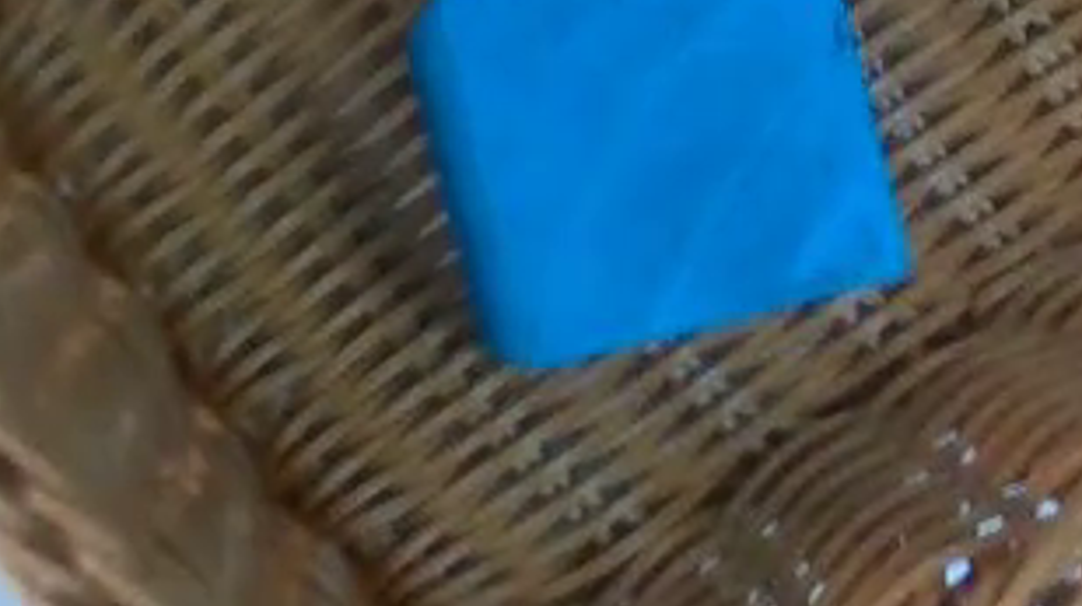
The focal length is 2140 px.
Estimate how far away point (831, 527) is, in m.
0.303
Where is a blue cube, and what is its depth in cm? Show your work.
Location: (660, 134)
Edges: (442, 192), (863, 84)
Size in the image = √((863 - 442)² + (192 - 84)²) = 435 px
Physical size ≈ 5.4 cm
Distance from the camera = focal length × physical size / size in the image = 2140 × 5.4 / 435 = 26.6 cm
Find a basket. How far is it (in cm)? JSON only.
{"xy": [5, 341], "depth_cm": 28.9}
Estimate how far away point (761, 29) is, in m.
0.269
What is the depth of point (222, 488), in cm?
31.4
